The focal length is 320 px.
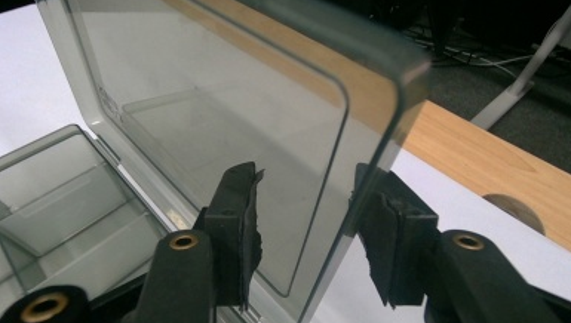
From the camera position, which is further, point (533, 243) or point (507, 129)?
point (507, 129)

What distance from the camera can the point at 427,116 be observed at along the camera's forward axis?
12.76 inches

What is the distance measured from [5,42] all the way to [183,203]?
1.091 ft

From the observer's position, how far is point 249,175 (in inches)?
3.55

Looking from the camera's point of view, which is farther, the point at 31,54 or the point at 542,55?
the point at 542,55

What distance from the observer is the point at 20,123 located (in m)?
0.272

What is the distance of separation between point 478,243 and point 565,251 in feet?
0.692

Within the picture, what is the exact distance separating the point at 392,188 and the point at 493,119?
1429mm

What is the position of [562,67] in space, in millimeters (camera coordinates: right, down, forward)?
(1290, -438, 1530)

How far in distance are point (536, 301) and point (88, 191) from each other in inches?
8.53

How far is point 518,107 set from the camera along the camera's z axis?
1.361 meters

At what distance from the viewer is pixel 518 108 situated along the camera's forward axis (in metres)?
1.356

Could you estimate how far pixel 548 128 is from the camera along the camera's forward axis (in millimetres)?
1284

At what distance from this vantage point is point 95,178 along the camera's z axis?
195mm

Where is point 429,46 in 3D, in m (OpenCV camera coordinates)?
(0.683, -0.547, 1.553)

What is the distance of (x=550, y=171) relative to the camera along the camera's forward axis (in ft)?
0.935

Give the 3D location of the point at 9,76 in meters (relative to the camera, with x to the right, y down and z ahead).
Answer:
(-0.274, -0.085, 0.313)

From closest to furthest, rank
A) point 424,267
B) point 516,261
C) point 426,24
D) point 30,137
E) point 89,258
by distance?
1. point 424,267
2. point 89,258
3. point 516,261
4. point 30,137
5. point 426,24

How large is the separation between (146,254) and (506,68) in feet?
5.836

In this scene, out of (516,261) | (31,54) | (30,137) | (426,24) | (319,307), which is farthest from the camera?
(426,24)

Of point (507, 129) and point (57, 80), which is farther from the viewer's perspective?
point (507, 129)

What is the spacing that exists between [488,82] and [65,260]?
168.5 cm

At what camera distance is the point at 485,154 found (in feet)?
0.965
